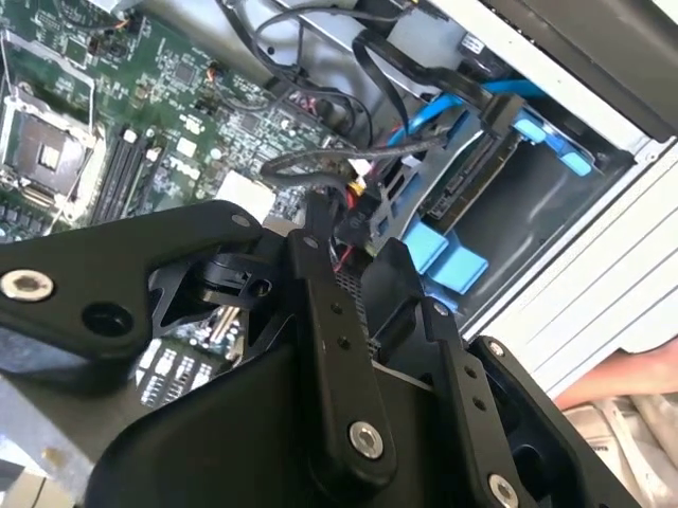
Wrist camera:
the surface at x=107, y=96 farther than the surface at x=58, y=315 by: 26.5 cm
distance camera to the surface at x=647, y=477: 65.8 cm
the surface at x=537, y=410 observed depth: 9.8 cm
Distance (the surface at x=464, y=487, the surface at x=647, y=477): 81.8 cm
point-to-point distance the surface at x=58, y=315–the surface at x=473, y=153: 20.0 cm
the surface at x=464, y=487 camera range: 6.8 cm
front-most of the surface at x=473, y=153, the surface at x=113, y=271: the surface at x=113, y=271
